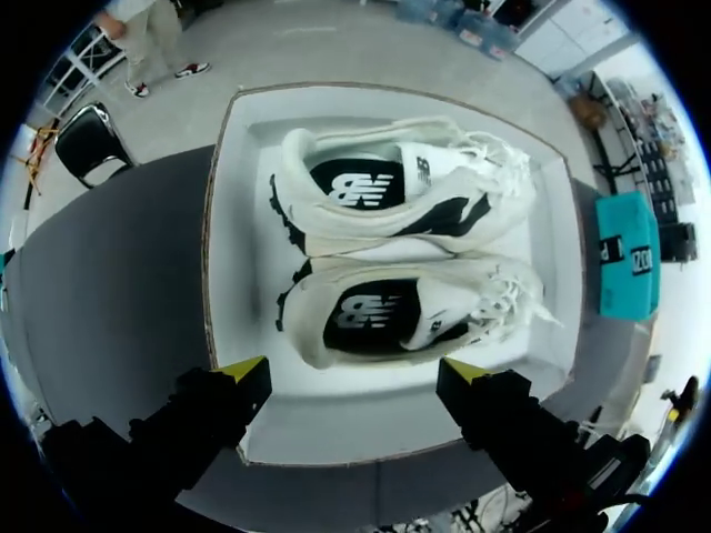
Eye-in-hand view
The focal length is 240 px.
What's the camera's distance to the shoebox at pixel <228, 255>? 15.7 centimeters.
Let me know whether the surface at <194, 251> is farther from the camera than 10 centimeters. Yes.
What's the as-the-crow-flies distance from the shoebox at pixel <228, 255> to the surface at <383, 472>? 34.5 centimeters.
Compared with the surface at <383, 472>, is the surface at <251, 301> farther from the camera? No.
whether the surface at <543, 263> is farther from the viewer than the surface at <252, 171> Yes.
Distance between the surface at <451, 225> and the surface at <194, 251> please 26.4 centimeters.
